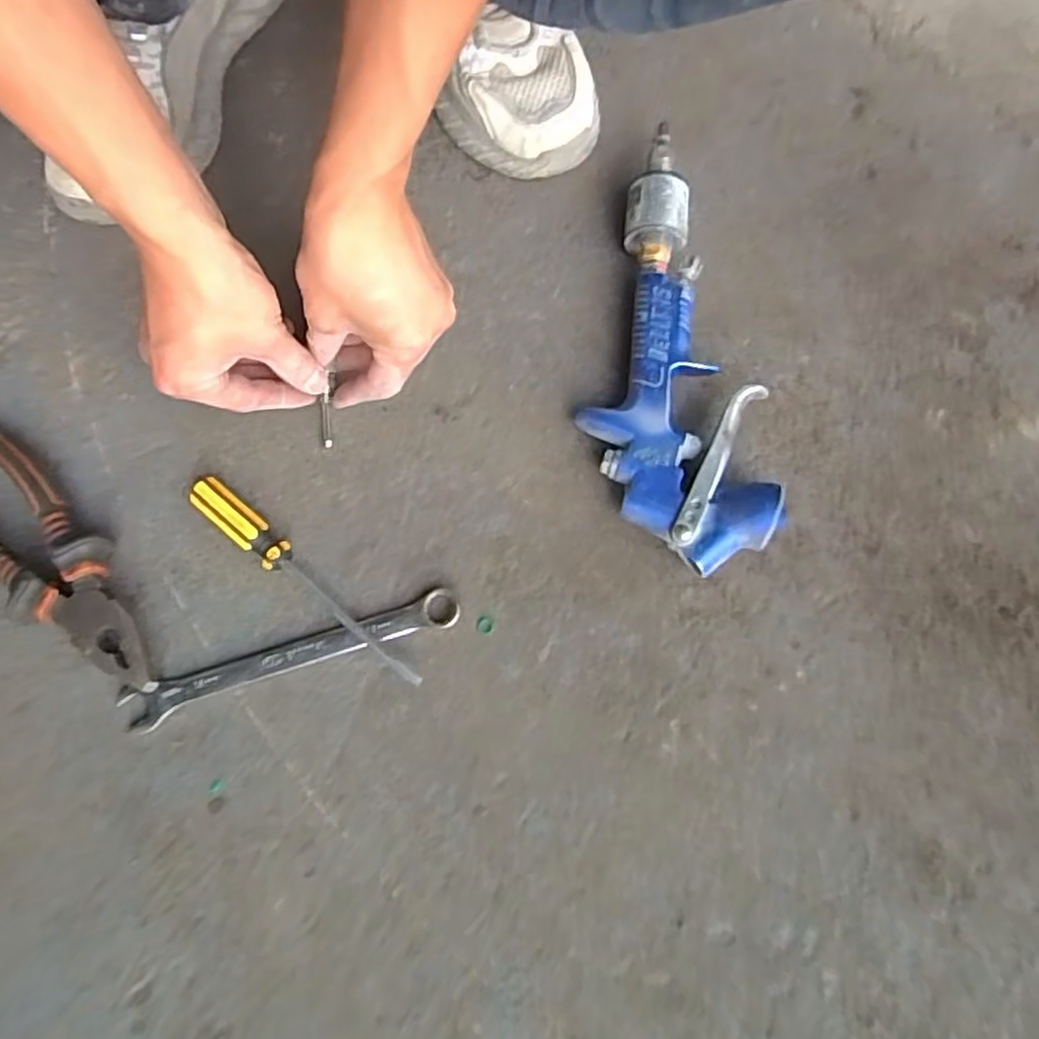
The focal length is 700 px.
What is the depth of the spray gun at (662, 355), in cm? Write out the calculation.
Edge pixels: (628, 188), (765, 548)
Actual size parallel to the image plane ≈ 22.9 cm
Size in pixels = √((765 - 628)² + (548 - 188)²) = 385 px
Distance from the camera = focal length · actual size / size in pixels = 700 · 22.9 / 385 = 41.6 cm
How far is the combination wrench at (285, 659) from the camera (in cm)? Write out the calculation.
Edge pixels: (125, 713), (459, 606)
Actual size parallel to the image plane ≈ 18.8 cm
Size in pixels = √((459 - 125)² + (713 - 606)²) = 351 px
Distance from the camera = focal length · actual size / size in pixels = 700 · 18.8 / 351 = 37.5 cm
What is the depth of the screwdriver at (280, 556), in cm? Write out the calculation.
Edge pixels: (193, 482), (422, 682)
Actual size parallel to the image plane ≈ 16.6 cm
Size in pixels = √((422 - 193)² + (682 - 482)²) = 304 px
Distance from the camera = focal length · actual size / size in pixels = 700 · 16.6 / 304 = 38.2 cm
